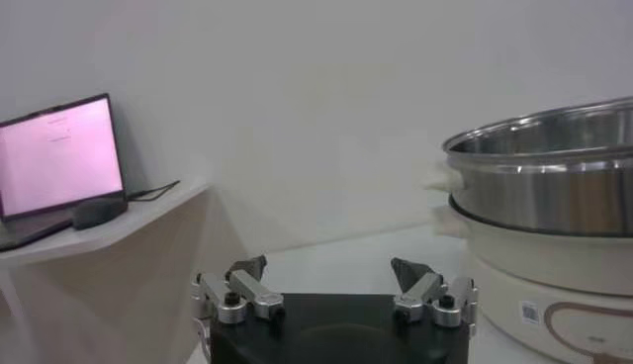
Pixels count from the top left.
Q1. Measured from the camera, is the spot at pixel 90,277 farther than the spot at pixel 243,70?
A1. Yes.

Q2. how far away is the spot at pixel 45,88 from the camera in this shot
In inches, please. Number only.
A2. 30.7

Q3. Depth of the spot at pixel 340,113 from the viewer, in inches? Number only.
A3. 27.8

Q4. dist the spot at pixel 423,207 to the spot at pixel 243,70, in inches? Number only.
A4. 19.7

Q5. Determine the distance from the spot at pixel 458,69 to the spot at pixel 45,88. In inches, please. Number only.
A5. 37.5

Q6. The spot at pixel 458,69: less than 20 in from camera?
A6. No.

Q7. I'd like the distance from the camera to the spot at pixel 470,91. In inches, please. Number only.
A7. 26.1

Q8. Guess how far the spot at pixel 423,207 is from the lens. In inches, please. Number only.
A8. 28.7

